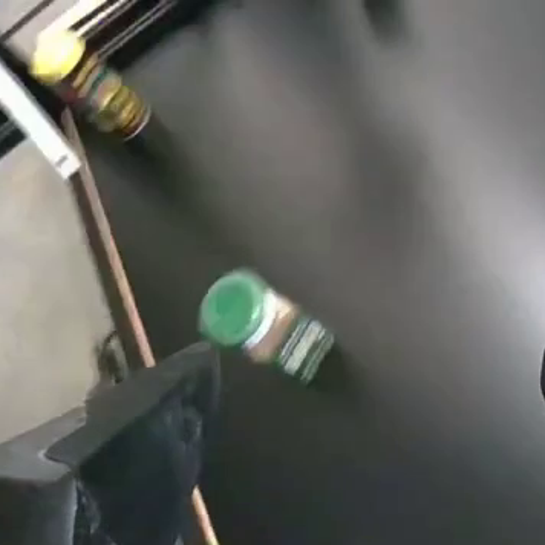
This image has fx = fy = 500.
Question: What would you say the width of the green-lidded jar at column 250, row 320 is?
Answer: 4.0 centimetres

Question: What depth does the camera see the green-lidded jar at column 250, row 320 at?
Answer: 28.7 centimetres

